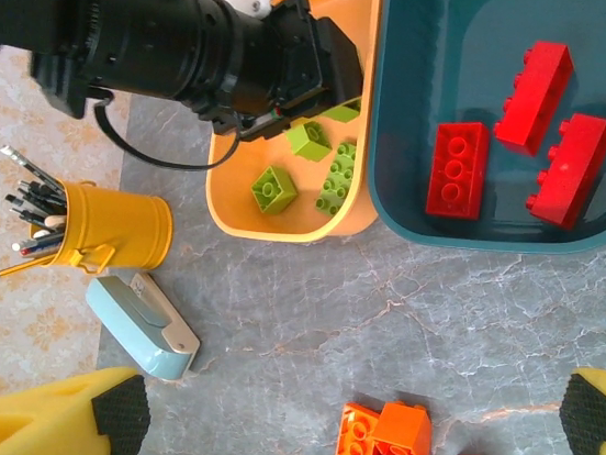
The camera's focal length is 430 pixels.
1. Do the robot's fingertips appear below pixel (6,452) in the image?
no
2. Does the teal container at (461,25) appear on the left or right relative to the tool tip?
right
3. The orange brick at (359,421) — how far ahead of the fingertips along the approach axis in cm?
16.0
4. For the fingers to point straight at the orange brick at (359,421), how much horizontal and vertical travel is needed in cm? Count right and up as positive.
0.5, -20.5
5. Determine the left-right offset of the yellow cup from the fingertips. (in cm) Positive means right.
-25.2
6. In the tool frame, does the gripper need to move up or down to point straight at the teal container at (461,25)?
up
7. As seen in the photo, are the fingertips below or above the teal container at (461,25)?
below
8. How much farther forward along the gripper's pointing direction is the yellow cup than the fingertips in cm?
34.1
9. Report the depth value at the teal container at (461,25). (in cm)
32.6
